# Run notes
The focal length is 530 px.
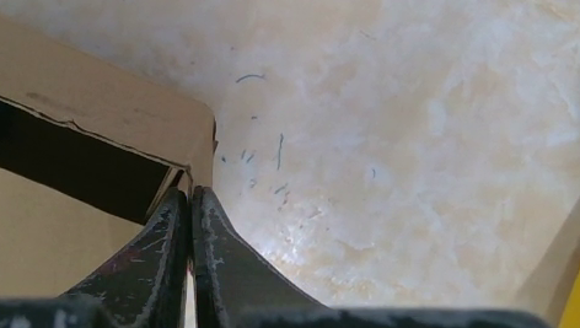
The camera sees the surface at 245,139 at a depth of 36.7 cm.
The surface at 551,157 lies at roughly 39.8 cm from the camera.
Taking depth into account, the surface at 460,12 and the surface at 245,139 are 17.1 cm apart.
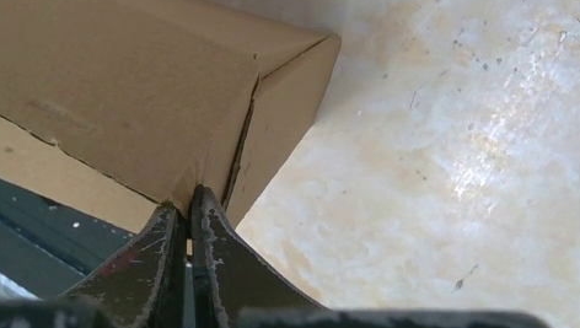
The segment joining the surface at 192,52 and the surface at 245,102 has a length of 2.1 cm.
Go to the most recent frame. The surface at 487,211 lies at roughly 34.7 cm from the camera.
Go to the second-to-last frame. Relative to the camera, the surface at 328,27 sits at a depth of 36.8 cm.
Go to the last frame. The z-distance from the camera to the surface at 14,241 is 44.5 cm.
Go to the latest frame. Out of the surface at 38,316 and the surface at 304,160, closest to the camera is the surface at 38,316.
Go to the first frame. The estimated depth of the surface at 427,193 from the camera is 38.8 cm.
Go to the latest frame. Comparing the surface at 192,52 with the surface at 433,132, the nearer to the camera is the surface at 192,52.
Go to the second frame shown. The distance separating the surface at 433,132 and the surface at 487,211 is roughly 5.9 cm.
